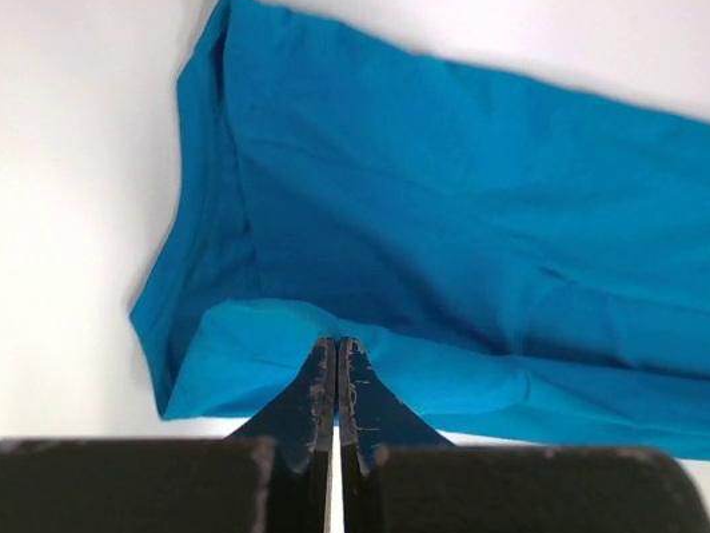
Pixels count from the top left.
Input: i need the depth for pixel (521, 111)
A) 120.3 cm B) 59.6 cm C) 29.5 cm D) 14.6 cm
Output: C
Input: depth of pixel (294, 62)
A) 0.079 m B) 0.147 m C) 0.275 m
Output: C
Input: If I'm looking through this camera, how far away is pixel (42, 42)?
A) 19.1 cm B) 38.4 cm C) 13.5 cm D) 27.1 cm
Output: D
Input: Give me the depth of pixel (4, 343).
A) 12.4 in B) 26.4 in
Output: A
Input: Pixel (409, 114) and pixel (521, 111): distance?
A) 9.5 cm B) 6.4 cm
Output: B
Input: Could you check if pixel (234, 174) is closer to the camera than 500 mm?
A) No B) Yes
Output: B
